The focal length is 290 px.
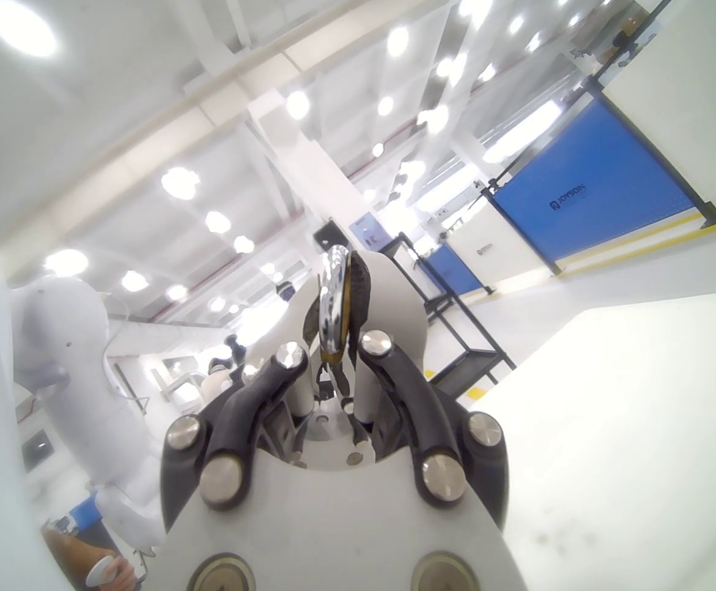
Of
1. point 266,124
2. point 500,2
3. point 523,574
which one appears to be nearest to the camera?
point 523,574

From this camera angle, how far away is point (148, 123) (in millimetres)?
2902

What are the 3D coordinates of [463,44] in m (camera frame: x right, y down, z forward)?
(1.573, -3.700, 4.043)

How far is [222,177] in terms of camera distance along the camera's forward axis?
403.5 centimetres

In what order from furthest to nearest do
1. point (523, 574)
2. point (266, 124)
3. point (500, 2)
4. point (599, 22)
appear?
point (599, 22) > point (500, 2) > point (266, 124) > point (523, 574)

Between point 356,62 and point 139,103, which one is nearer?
point 139,103

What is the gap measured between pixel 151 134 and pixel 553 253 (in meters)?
4.447

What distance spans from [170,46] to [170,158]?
1075mm

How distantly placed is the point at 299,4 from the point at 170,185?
2.591 metres

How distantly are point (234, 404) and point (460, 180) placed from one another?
6086mm

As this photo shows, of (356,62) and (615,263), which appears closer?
(615,263)

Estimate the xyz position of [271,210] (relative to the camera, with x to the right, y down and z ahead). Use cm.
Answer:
(-158.7, -157.6, 532.3)

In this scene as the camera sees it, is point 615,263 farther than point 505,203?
No

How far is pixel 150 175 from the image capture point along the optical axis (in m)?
3.066

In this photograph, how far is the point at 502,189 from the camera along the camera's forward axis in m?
2.856

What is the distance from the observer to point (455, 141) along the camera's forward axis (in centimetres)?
535.3

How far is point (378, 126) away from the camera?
4.963 m

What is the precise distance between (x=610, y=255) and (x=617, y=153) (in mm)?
868

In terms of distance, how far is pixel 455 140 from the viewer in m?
5.352

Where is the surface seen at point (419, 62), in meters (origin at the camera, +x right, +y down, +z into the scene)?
(0.956, -3.541, 4.209)

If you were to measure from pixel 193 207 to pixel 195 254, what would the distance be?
114.6 cm

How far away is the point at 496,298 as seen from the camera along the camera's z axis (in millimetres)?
3748

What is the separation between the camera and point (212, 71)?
9.488 ft
